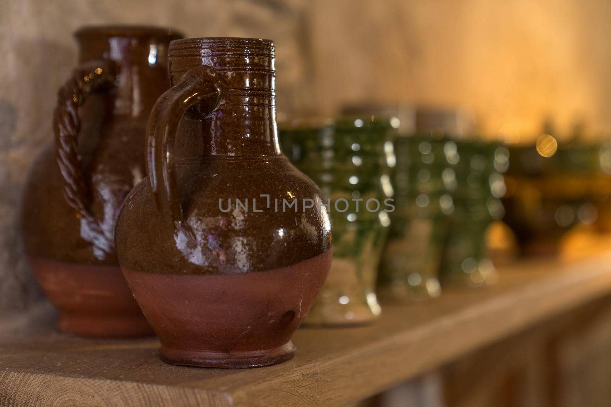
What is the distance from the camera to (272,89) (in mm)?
511

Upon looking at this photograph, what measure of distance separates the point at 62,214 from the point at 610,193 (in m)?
1.06

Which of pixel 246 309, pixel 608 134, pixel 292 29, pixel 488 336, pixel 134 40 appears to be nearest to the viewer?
pixel 246 309

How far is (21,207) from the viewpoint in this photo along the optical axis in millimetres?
609

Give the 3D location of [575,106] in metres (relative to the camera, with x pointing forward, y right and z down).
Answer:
(1.99, 0.75, -0.27)

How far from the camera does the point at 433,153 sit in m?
0.82

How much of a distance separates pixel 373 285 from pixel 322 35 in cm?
46

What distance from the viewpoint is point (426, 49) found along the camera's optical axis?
129 centimetres

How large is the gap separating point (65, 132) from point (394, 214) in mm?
373

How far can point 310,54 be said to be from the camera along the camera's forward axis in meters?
1.02

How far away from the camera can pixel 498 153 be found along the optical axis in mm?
952

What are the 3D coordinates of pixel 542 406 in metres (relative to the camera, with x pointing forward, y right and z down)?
(1.64, 0.55, 0.47)

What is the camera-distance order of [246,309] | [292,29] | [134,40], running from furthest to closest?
[292,29]
[134,40]
[246,309]

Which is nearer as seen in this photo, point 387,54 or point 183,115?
point 183,115

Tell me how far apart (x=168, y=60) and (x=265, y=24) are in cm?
42

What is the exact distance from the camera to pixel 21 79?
0.66 meters

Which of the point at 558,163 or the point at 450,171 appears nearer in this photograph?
the point at 450,171

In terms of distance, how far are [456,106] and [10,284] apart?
2.25 feet

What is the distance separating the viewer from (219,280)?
0.45 m

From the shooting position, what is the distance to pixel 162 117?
45 cm

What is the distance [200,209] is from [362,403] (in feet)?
2.48

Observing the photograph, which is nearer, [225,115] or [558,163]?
[225,115]

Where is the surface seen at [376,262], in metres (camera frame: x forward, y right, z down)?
(0.71, 0.07, 0.06)
